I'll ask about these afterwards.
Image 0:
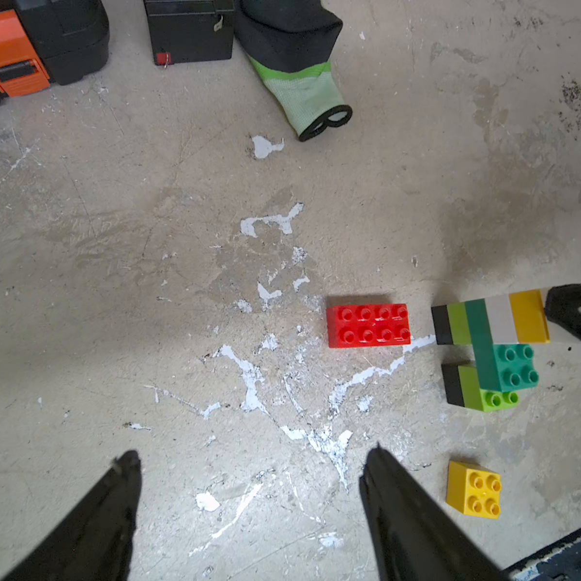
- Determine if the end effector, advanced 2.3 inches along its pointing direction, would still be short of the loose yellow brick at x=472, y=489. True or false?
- True
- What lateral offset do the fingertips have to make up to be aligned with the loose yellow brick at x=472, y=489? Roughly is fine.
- 7 inches right
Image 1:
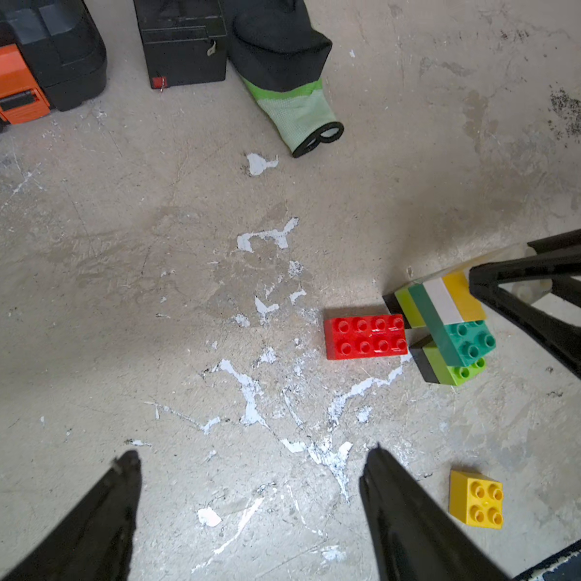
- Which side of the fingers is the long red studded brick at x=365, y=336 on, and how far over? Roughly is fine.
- 3 inches right
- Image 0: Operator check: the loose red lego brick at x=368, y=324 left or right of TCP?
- Right
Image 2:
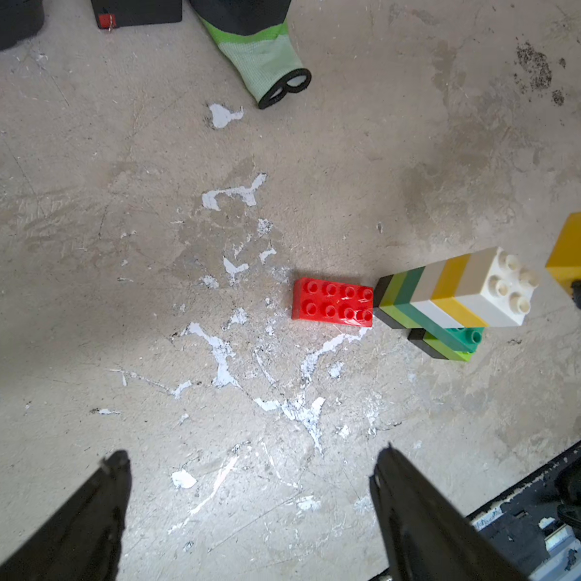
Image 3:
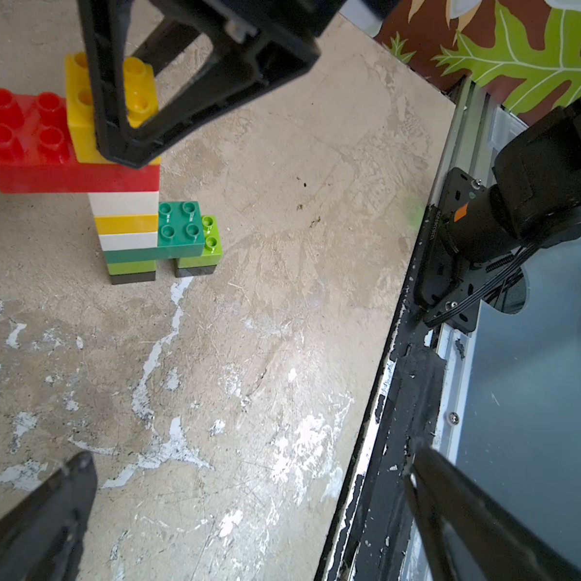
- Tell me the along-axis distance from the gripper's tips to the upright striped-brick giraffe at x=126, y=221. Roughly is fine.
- 4 inches
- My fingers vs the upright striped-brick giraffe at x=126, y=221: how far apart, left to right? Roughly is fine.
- 3 inches left
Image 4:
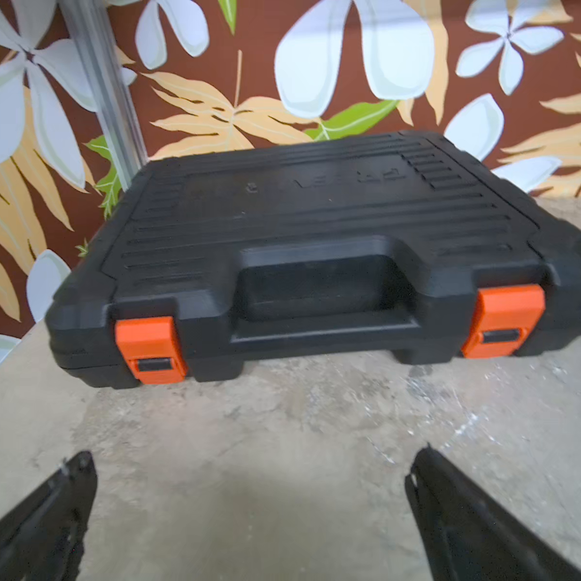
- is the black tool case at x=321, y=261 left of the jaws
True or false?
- False
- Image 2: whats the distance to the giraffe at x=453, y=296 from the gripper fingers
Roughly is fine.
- 6 inches
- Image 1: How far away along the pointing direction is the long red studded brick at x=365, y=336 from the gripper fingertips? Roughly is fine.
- 6 inches
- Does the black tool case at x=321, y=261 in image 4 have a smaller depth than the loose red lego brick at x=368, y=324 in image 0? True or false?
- True
